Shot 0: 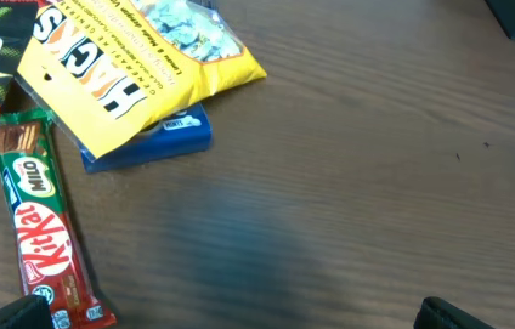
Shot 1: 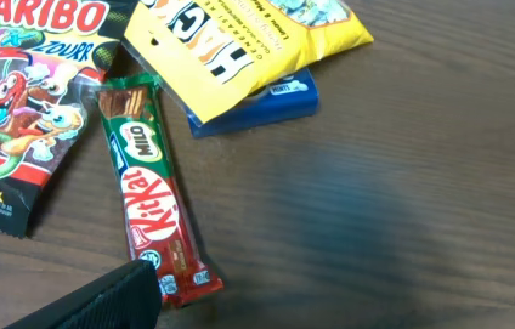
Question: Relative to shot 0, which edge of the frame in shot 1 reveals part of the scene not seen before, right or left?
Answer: Left.

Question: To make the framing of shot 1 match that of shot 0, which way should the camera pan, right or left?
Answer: Right.

